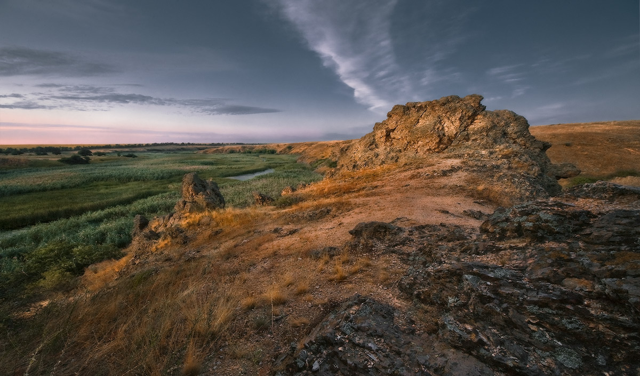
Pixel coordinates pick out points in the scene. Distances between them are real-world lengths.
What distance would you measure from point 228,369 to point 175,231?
35.4ft

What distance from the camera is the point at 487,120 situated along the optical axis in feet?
55.1

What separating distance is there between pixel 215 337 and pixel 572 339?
4.45 metres

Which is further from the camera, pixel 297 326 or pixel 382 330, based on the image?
pixel 297 326

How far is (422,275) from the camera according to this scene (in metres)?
4.53

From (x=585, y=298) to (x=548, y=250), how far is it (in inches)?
39.1

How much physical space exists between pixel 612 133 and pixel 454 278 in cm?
5805

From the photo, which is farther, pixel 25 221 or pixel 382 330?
pixel 25 221

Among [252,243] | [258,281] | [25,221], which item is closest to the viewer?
[258,281]

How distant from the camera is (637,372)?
2.37 metres

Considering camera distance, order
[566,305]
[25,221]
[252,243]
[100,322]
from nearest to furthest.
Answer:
[566,305] → [100,322] → [252,243] → [25,221]

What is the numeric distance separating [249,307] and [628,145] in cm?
5133

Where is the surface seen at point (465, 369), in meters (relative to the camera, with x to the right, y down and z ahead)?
(1.54, 1.92, 2.74)

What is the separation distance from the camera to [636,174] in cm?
2522

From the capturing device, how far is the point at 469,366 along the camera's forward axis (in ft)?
9.09

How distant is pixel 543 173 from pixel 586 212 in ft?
39.5

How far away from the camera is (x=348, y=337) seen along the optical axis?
10.9 feet

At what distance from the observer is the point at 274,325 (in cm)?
421

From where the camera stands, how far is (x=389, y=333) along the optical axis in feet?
11.1

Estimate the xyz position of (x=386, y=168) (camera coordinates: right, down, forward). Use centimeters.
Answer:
(455, -131, 1756)

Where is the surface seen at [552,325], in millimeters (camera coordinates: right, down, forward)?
(2648, 1569, 2945)

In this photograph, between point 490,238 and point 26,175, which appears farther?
point 26,175

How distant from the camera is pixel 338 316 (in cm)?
375
